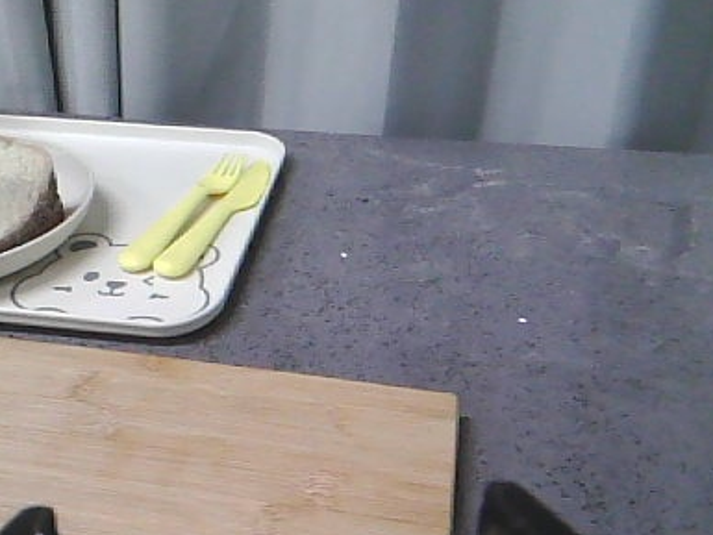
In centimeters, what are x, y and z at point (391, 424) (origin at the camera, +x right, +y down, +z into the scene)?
(1.5, 6.9, 40.1)

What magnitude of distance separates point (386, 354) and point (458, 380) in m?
0.040

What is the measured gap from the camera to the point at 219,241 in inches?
22.15

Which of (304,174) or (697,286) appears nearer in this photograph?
(697,286)

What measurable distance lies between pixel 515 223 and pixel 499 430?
212 mm

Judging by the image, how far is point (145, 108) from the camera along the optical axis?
29.95 inches

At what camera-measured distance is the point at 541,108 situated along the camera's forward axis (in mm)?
735

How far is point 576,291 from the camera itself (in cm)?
53.9

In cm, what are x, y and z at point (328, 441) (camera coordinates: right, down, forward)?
(-1.2, 7.5, 38.9)

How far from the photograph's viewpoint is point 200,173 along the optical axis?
2.134 feet

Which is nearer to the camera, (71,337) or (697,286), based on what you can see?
(71,337)

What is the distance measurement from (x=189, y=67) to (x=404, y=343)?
0.376 meters

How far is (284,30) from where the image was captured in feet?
2.410

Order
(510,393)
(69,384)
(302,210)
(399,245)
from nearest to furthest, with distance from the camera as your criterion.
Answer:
(69,384), (510,393), (399,245), (302,210)

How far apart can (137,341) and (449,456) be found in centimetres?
18.0

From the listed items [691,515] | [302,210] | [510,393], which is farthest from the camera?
[302,210]

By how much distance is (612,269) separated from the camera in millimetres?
564

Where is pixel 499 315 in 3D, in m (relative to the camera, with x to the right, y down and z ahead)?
(0.078, 0.027, 0.514)

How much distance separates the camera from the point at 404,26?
70.7 centimetres

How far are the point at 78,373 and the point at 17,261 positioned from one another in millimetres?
113

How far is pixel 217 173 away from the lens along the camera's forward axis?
2.092 ft

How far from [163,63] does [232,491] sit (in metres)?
0.472

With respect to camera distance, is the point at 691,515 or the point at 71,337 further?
the point at 71,337
